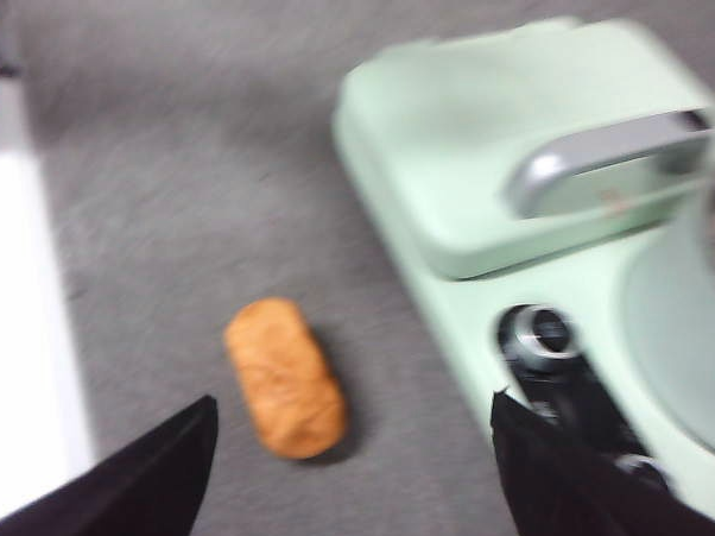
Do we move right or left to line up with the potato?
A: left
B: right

A

